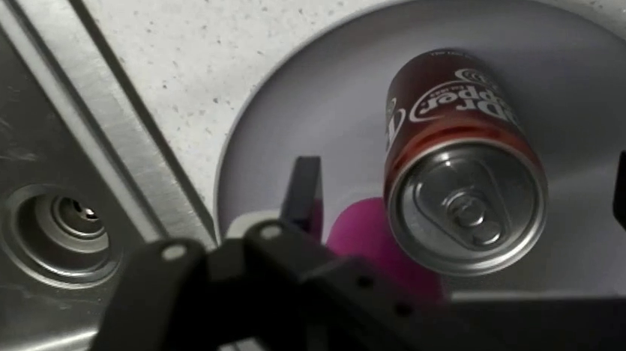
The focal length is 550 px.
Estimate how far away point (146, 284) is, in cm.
9.7
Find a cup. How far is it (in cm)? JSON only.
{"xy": [361, 233], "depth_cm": 27.7}
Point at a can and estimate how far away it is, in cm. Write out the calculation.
Location: (456, 111)
Edges: (385, 162), (541, 162)
Size in the image = 541 - 385 = 156 px
True size ≈ 5.3 cm
Distance from the camera = focal length × true size / size in the image = 550 × 5.3 / 156 = 18.7 cm
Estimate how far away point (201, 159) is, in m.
0.307
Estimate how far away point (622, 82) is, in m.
0.266
